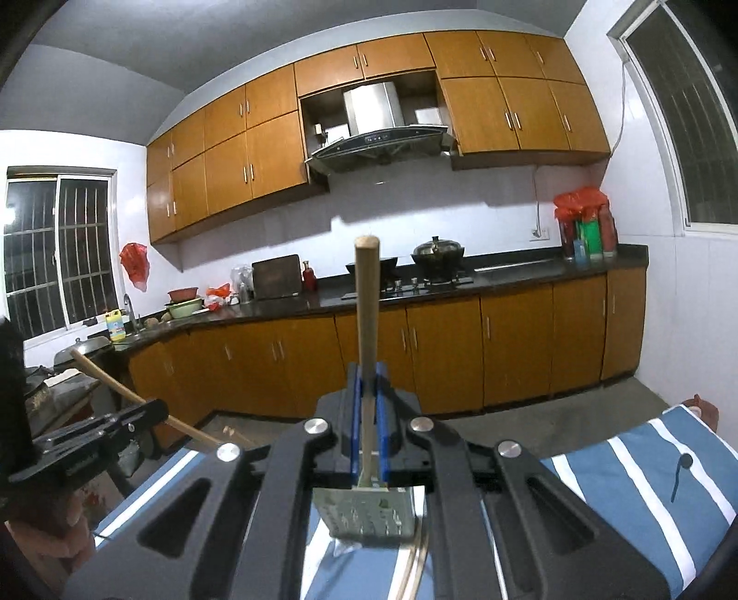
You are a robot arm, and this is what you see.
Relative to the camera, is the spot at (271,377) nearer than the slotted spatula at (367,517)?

no

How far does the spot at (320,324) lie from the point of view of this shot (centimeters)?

Somewhere near 155.2 cm.

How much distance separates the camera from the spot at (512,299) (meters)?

Depth: 1.330 m.

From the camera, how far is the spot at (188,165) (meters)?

Approximately 1.754 m.

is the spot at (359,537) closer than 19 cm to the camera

no

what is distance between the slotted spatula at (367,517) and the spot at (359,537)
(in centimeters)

Close to 6.7 cm.

